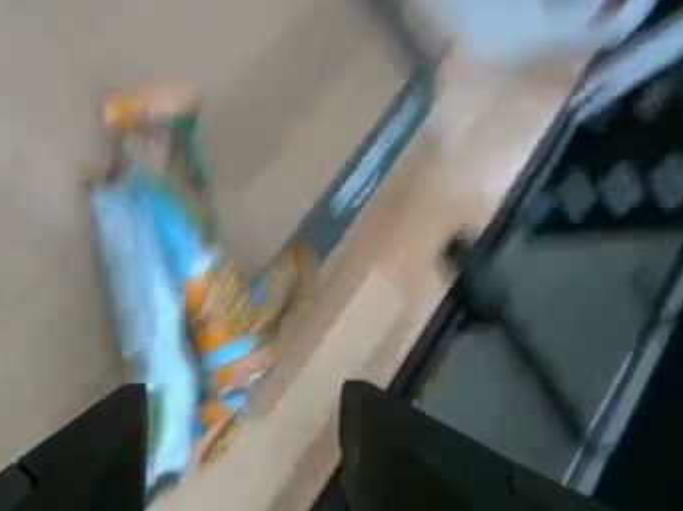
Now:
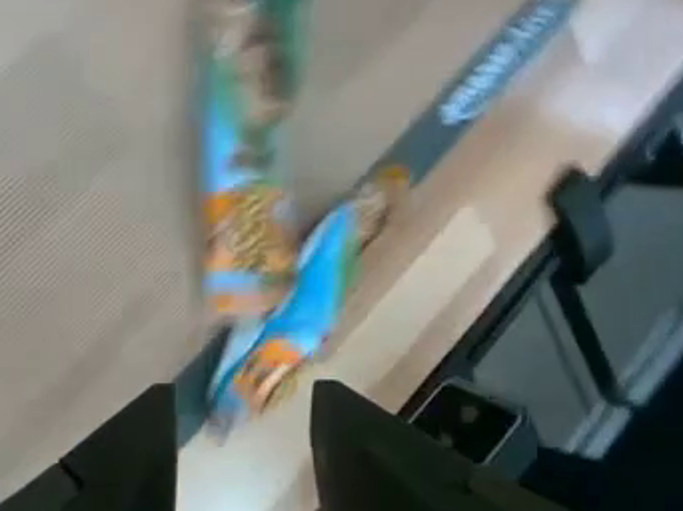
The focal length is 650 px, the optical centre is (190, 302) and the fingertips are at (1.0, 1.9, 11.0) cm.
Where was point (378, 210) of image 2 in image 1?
[286, 285]
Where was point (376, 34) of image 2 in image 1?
[266, 147]
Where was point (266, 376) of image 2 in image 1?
[205, 431]
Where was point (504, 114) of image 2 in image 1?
[390, 195]
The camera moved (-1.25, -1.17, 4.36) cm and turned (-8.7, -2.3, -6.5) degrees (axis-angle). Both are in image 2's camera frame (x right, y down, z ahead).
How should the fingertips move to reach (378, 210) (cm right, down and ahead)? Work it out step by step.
Match in image 1: (286, 285)
Lens distortion: small
Corrected for the turn = (286, 285) rotated by (8.7, 2.3, 6.5) degrees = (321, 198)
Shift in x = 321 - 378 = -57 px
Pixels from centre = 321 - 190 = 131 px
Depth = (focal length × move right - pixels from centre × move ahead) / shift = (650 × (-1.25) - 131 × 4.36) / (-57) = (-812.5 - 571.16) / (-57) = -1383.66 / (-57) = 24.3 cm
Right of the camera = (x - centre x) × depth / focal length = (378 - 190) × 24.3 / 650 = 7.0 cm
Down from the camera = (y - centre y) × depth / focal length = (210 - 302) × 24.3 / 650 = -3.4 cm
Offset = (right, down, depth) - fingertips = (7.0, -3.4, 24.3) - (1.0, 1.9, 11.0) = (6.0, -5.3, 13.3) cm
If I closed now, would that point be between the fingertips? no
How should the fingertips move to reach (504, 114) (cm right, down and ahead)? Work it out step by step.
Match in image 1: (390, 195)
Lens distortion: small
Corrected for the turn = (390, 195) rotated by (8.7, 2.3, 6.5) degrees = (444, 115)
Shift in x = 444 - 504 = -60 px
Pixels from centre = 444 - 190 = 254 px
Depth = (focal length × move right - pixels from centre × move ahead) / shift = (650 × (-1.25) - 254 × 4.36) / (-60) = (-812.5 - 1107.44) / (-60) = -1919.94 / (-60) = 32.0 cm
Right of the camera = (x - centre x) × depth / focal length = (504 - 190) × 32.0 / 650 = 15.5 cm
Down from the camera = (y - centre y) × depth / focal length = (114 - 302) × 32.0 / 650 = -9.3 cm
Offset = (right, down, depth) - fingertips = (15.5, -9.3, 32.0) - (1.0, 1.9, 11.0) = (14.5, -11.2, 21.0) cm
If I closed now, would that point be between the fingertips? no
